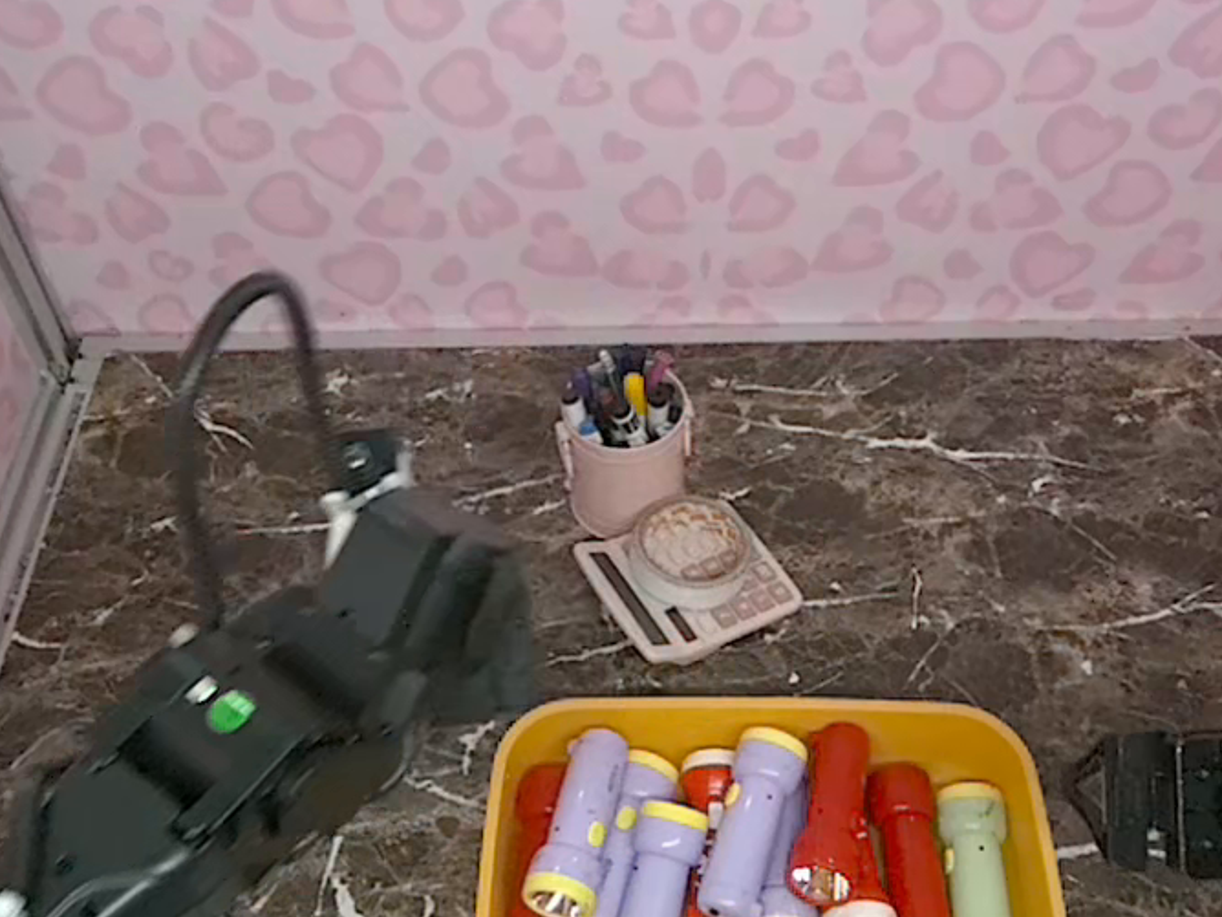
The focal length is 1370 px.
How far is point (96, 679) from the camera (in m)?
1.02
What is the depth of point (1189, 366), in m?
1.21
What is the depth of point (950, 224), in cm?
118.0
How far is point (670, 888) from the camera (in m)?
0.86
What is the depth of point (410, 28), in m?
1.04
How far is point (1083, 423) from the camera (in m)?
1.17
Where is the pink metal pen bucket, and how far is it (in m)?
(619, 495), 1.066 m
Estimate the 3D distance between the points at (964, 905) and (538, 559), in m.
0.41
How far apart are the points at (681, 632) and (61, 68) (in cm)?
64.4
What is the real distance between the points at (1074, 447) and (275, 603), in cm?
72.5
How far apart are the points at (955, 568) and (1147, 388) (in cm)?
27.1
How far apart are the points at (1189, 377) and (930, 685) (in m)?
0.41
